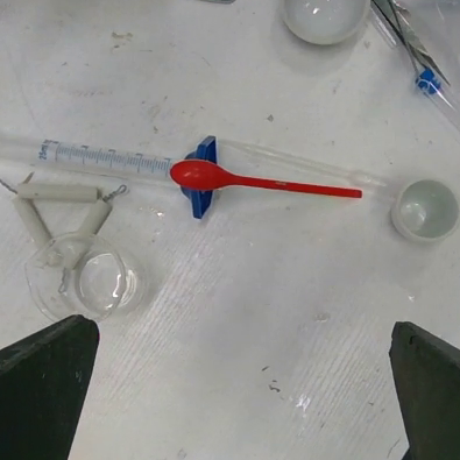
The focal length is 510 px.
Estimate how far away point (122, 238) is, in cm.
37.2
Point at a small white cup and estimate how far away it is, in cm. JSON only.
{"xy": [426, 205], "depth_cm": 37.5}
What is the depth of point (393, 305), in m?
0.378
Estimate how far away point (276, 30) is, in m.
0.382
